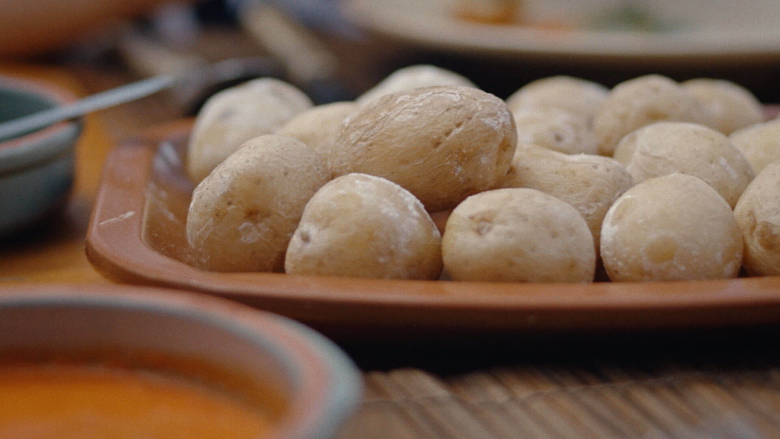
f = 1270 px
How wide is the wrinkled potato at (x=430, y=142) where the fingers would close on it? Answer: Approximately 4.1 centimeters
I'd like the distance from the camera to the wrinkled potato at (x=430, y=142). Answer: Approximately 41.5 centimeters
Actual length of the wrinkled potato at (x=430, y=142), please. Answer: Approximately 6.0 centimeters
